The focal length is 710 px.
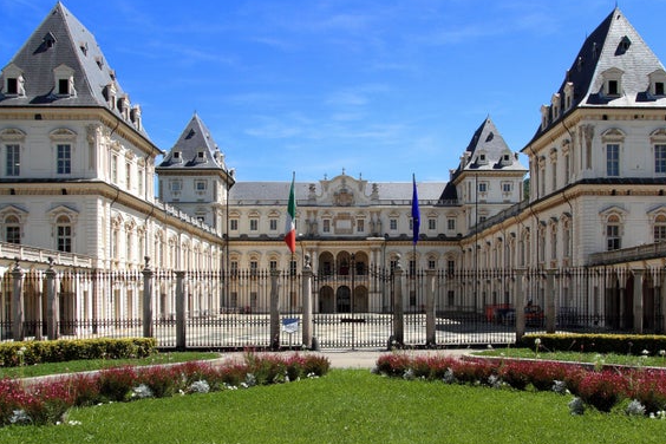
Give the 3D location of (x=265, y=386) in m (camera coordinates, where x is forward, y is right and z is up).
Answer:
(17.01, -1.63, -3.96)

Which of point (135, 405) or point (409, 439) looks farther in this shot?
point (135, 405)

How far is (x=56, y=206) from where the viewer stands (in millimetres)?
41207

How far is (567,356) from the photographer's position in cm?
2218

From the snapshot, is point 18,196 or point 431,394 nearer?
point 431,394

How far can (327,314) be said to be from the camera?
69.5 meters

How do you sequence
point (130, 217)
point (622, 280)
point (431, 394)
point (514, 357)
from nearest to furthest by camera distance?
point (431, 394) → point (514, 357) → point (622, 280) → point (130, 217)

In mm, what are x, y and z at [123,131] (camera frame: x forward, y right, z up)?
(46716, -13635, 5861)

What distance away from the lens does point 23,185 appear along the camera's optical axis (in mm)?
41171

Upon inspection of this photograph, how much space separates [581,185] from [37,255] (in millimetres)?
30493

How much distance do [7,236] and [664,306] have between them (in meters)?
34.6

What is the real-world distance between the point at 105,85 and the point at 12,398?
3586cm

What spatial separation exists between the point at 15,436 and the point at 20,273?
50.3ft

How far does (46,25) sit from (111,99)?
5.93 meters

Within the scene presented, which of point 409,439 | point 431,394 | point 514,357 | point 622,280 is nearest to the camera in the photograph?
point 409,439

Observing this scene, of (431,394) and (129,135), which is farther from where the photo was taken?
(129,135)

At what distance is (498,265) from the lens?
6511 centimetres

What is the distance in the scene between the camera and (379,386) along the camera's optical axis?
1664 centimetres

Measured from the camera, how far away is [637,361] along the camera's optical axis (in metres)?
17.8

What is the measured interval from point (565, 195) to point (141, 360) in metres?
30.8

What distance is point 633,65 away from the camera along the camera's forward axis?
146ft

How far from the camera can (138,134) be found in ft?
161

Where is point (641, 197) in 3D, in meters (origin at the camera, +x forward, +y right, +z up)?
(42.60, 18.54, 1.44)
